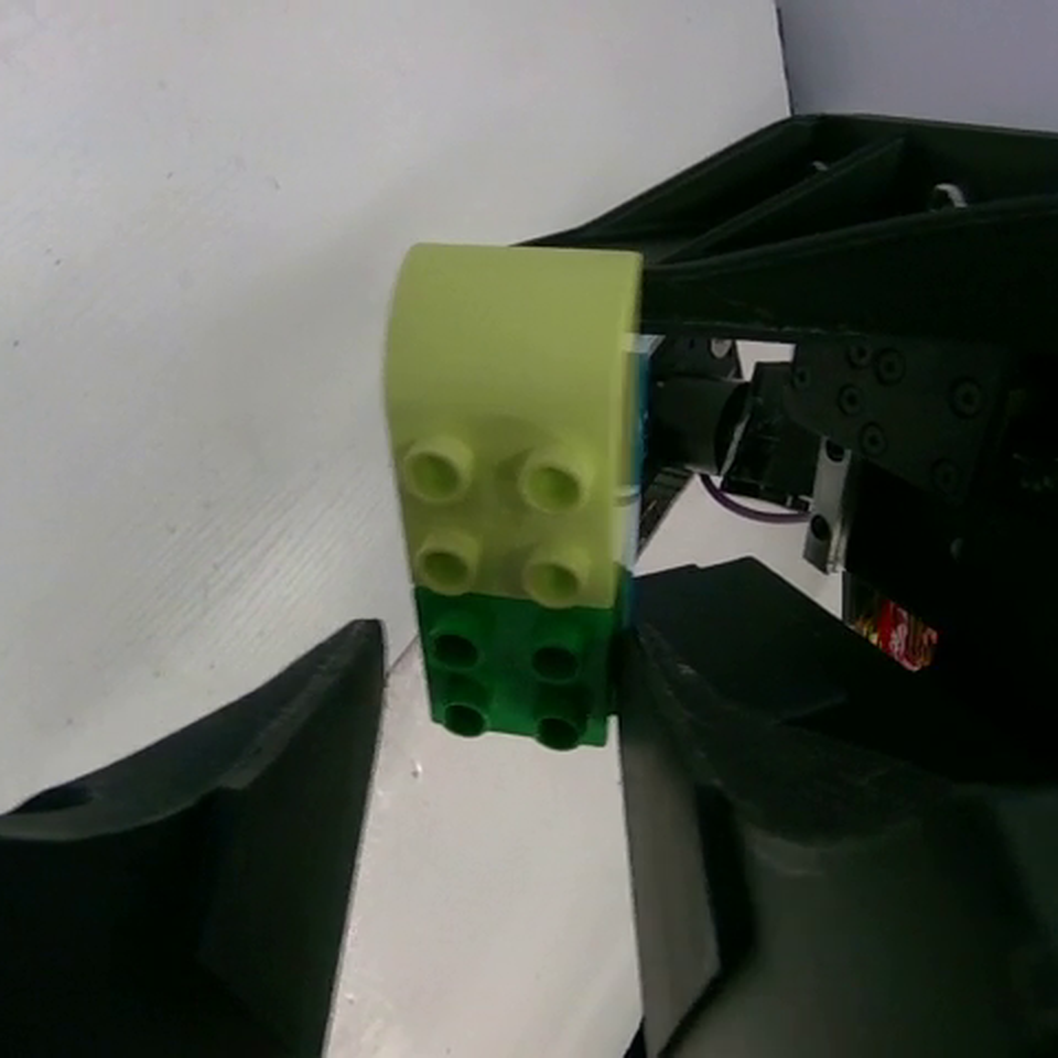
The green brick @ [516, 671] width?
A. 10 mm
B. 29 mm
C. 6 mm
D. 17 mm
B
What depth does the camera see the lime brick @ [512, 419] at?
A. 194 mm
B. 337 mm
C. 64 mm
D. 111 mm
D
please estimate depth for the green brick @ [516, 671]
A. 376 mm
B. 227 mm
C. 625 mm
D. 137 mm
D
